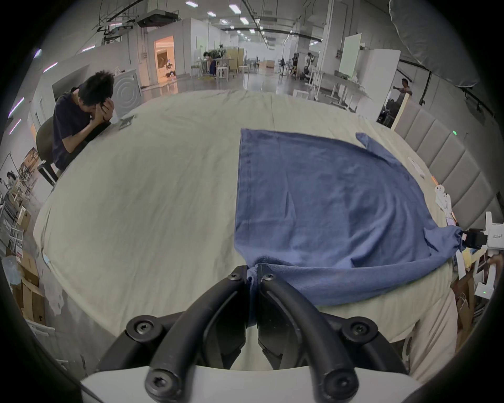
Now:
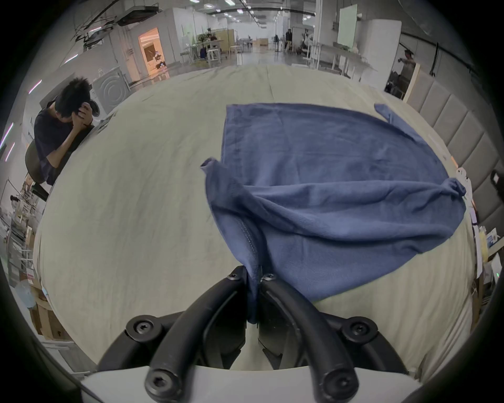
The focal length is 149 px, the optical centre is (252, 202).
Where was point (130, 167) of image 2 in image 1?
[166, 161]
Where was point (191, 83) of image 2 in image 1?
[208, 102]
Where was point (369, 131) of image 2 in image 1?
[344, 154]
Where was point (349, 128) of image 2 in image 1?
[328, 152]
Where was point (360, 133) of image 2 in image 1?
[336, 156]
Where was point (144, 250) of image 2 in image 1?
[182, 214]
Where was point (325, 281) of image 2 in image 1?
[301, 237]
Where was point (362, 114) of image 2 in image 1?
[342, 142]
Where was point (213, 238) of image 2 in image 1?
[233, 208]
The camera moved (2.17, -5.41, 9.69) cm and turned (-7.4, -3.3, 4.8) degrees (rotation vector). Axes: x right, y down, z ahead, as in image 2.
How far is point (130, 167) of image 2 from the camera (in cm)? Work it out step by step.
Same point in image 1: (166, 161)
Lens distortion: too large to triangulate
Depth by eye: about 19.9 cm
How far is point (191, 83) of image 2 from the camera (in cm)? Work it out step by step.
Same point in image 1: (208, 102)
Lens distortion: too large to triangulate
Depth by eye: about 42.7 cm
